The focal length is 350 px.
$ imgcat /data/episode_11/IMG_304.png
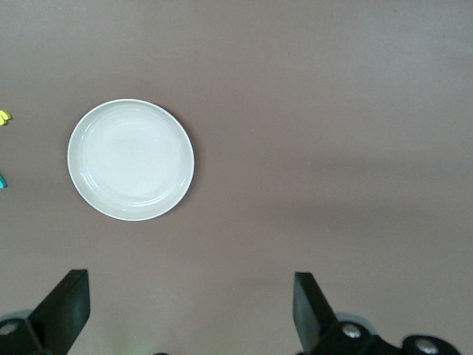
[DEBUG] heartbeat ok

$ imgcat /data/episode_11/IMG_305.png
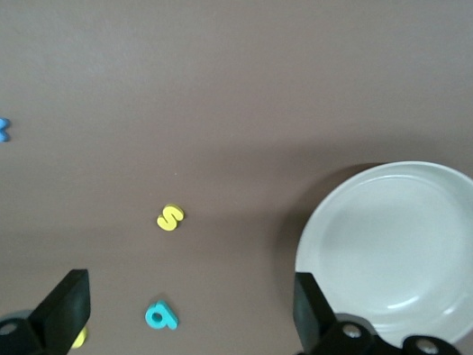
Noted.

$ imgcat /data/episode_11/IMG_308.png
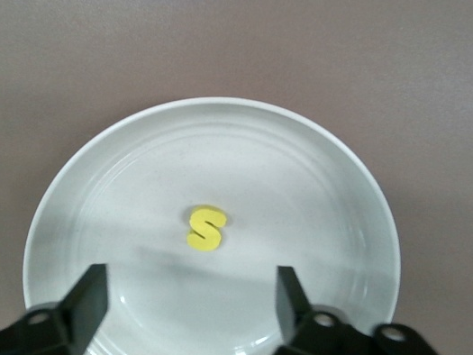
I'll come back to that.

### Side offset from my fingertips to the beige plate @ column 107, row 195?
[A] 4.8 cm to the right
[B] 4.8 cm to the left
B

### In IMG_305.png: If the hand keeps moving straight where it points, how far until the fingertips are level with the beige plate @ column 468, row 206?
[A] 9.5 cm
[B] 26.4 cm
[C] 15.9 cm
C

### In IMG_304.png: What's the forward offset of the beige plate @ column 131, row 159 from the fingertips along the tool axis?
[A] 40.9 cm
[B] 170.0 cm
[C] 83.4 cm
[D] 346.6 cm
A

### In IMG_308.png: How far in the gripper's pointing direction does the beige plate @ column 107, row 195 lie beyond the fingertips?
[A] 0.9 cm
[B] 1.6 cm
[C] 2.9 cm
C

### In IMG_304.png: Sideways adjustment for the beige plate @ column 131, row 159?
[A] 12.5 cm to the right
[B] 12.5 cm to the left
B

